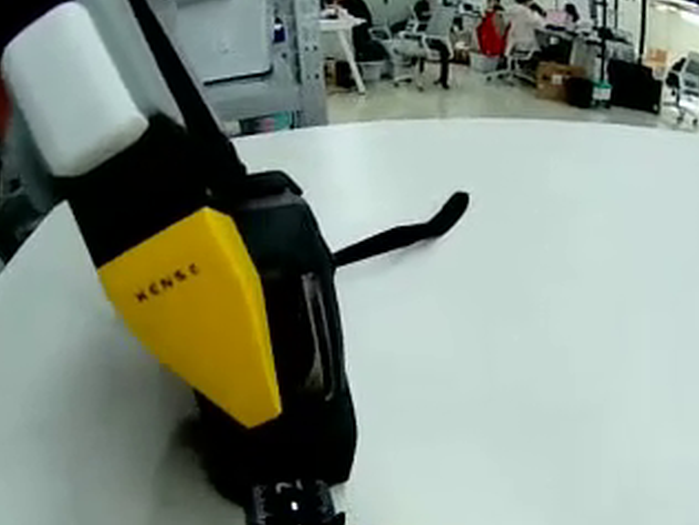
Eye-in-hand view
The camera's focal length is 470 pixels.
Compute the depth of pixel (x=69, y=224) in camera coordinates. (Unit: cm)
33.5 cm

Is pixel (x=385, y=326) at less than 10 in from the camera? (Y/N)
Y

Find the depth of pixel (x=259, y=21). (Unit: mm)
1006 mm

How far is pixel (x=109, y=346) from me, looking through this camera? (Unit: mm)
202 mm

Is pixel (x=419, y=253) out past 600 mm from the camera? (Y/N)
N

